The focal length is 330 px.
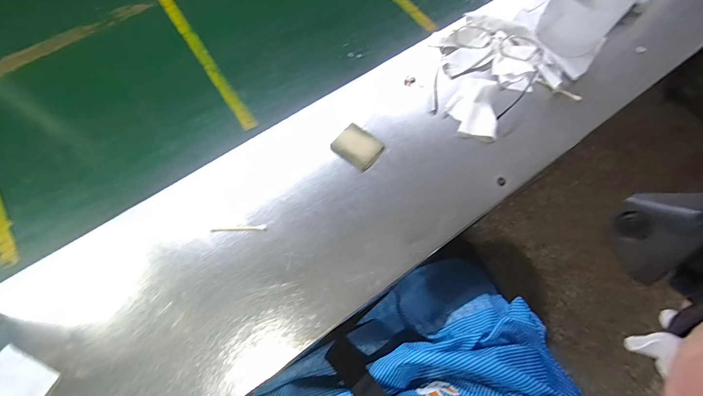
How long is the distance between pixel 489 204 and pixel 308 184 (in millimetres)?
234

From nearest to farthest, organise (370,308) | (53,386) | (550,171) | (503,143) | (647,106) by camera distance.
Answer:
(53,386)
(503,143)
(370,308)
(550,171)
(647,106)

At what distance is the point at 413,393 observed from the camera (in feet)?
1.273

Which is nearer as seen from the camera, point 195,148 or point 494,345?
point 494,345

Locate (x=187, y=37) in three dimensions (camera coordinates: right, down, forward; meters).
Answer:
(-0.276, -0.270, 0.561)

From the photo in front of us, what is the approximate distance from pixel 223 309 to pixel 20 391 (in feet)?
0.710

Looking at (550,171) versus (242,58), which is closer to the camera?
(242,58)

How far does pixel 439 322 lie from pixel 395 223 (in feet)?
0.538

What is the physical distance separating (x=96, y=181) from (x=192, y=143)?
136 mm

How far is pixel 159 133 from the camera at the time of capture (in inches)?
19.41

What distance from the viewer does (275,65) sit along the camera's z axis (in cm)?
53.4

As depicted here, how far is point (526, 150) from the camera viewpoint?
450 mm

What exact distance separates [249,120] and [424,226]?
301mm

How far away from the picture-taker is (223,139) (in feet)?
1.608

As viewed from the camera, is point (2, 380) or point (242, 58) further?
point (242, 58)

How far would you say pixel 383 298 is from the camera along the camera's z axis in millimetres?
547

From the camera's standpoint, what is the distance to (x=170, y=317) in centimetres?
37.6

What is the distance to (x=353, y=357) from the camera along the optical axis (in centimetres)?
44.0

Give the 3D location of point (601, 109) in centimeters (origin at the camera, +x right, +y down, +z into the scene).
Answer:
(35.5, -12.6, 47.5)

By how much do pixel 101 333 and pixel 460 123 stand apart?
1.652ft

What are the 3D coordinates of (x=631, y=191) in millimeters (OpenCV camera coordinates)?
(999, -22, 1191)

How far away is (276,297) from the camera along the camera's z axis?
38.6cm

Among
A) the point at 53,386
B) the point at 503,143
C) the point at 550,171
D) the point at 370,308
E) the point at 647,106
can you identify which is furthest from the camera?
the point at 647,106
